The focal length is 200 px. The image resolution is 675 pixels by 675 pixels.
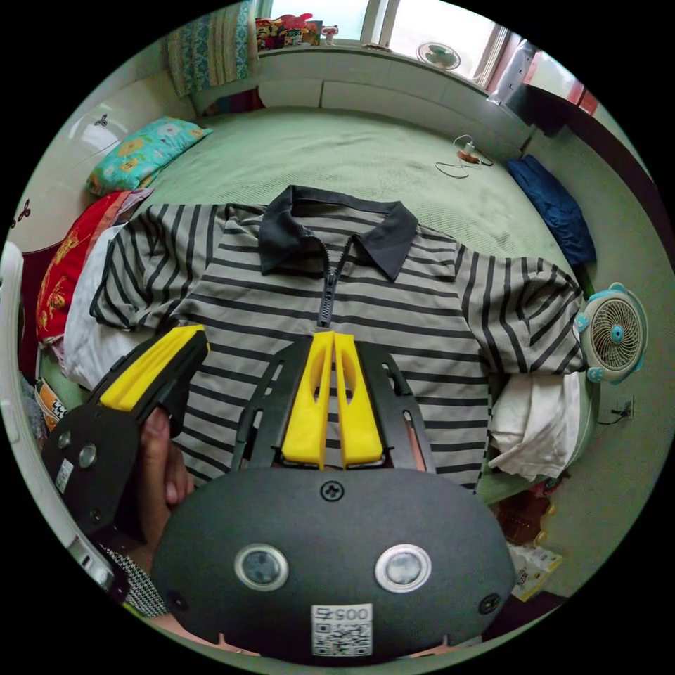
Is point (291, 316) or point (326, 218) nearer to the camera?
point (291, 316)

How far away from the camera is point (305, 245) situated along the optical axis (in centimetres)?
31.2

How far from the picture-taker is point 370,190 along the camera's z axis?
42.3cm

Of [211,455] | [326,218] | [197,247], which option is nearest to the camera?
[211,455]

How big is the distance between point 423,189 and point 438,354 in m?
0.516

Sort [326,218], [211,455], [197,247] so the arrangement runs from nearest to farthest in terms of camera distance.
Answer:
[211,455] → [197,247] → [326,218]

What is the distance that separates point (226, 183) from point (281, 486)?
0.679 metres

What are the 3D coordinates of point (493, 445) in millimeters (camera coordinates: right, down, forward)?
(280, 195, 263)

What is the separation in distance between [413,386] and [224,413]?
30.9 cm

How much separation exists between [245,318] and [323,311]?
136mm

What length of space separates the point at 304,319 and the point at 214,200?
43.3 cm

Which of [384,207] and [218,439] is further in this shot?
[384,207]

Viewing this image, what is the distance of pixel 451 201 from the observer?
0.460m

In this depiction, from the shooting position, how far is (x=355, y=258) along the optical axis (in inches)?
13.60

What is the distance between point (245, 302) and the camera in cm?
31.4

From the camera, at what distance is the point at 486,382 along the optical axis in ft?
0.978

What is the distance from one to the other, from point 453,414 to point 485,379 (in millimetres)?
92

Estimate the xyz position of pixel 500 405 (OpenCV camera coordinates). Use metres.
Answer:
(0.289, 0.119, 0.271)

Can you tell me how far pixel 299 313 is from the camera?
1.051 ft

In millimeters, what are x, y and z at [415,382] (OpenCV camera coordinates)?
(120, 69, 299)

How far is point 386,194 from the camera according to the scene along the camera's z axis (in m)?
0.425

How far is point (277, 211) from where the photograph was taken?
34.3cm

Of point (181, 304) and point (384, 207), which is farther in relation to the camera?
point (384, 207)
